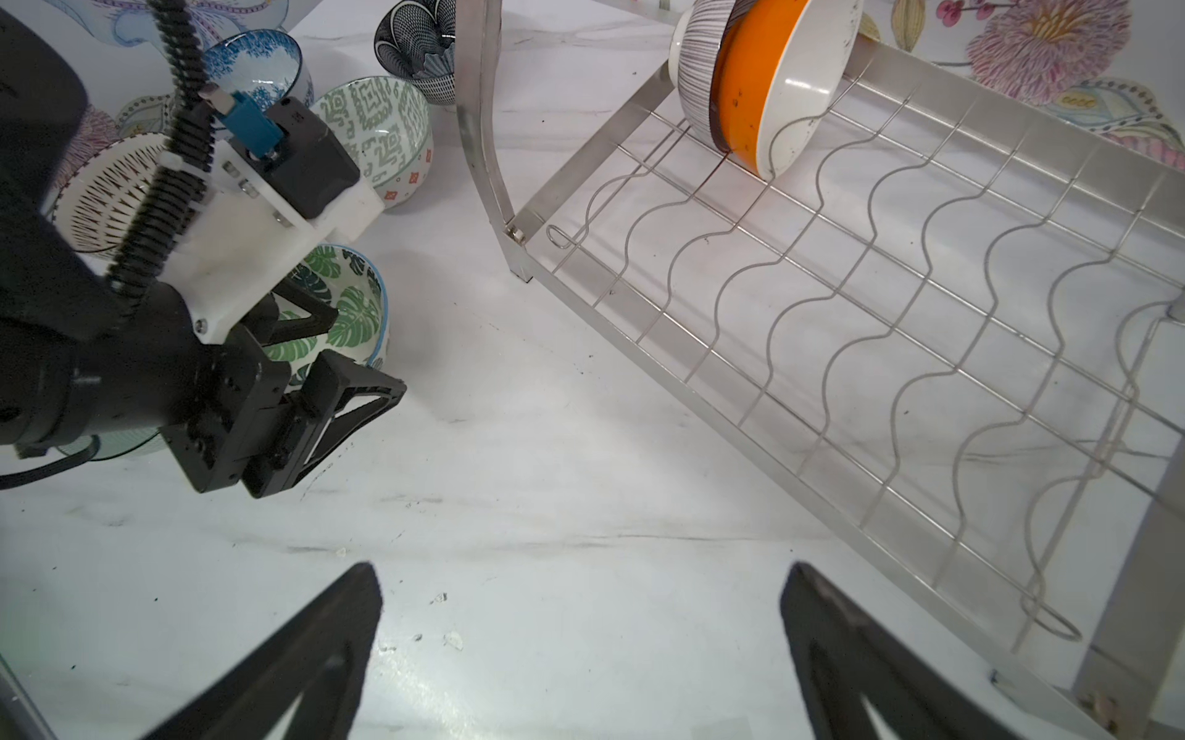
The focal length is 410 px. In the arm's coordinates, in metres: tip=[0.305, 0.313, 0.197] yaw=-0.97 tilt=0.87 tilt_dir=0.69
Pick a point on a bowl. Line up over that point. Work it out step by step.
Bowl: pixel (372, 111)
Spot straight below the gripper: (602, 555)
Error right in the image ≈ -0.194 m
Error up in the image ≈ 0.339 m
Image right, in the arm's axes = (cos(yaw), sin(yaw)) = (cos(-0.97), sin(-0.97)) = (0.565, -0.825)
Image up, in the arm's axes = (-sin(yaw), cos(yaw)) = (0.825, 0.565)
Move = error right * image right + error up * image up = -0.194 * (0.565, -0.825) + 0.339 * (0.825, 0.565) = (0.170, 0.352) m
Target = tip + move = (0.305, 0.313) + (0.170, 0.352) = (0.475, 0.665) m
Length of the move = sqrt(0.170^2 + 0.352^2) = 0.391 m
Lined up to begin with (within 0.02 m)? 0.391 >= 0.02, so no
